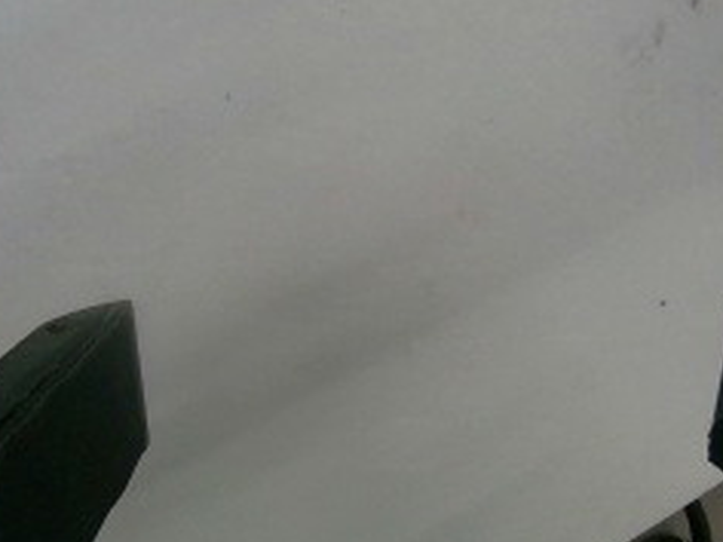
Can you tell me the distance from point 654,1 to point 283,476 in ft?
0.504

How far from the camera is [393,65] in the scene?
0.161m

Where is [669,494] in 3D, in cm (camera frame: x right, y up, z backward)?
(8.6, -6.3, -18.4)

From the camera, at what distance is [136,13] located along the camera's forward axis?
0.150 metres

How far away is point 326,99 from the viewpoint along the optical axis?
15.9 centimetres

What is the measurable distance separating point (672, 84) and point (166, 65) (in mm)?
128

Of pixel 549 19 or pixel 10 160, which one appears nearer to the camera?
pixel 10 160

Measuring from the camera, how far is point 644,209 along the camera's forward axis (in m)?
0.176

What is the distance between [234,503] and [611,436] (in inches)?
4.01

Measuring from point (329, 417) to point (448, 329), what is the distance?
38 mm

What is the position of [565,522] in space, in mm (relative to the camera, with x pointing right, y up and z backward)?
(56, -69, -179)

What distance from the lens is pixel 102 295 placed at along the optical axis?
153mm

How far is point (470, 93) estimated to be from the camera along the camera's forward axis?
0.165 meters

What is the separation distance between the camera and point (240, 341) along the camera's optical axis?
16.0cm

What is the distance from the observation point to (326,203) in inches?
6.34

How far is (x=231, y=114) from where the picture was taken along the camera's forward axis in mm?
155

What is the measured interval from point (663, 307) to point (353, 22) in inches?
4.33

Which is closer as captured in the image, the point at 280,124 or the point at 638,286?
the point at 280,124

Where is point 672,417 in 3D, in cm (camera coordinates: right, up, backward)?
(8.6, -4.1, -18.2)

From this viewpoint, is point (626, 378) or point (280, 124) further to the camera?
point (626, 378)
